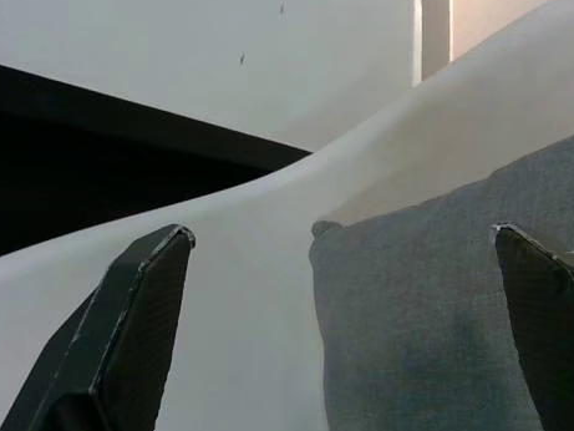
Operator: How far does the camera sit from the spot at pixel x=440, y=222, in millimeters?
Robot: ~322 mm
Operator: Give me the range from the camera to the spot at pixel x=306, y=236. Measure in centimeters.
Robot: ~43.5 cm
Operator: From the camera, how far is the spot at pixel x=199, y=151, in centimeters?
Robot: ~46.8 cm
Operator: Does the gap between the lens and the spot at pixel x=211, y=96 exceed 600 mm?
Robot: nope
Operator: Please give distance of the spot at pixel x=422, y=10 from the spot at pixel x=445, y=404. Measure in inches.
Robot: ~27.8 in
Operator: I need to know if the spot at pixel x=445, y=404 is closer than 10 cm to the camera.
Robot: nope
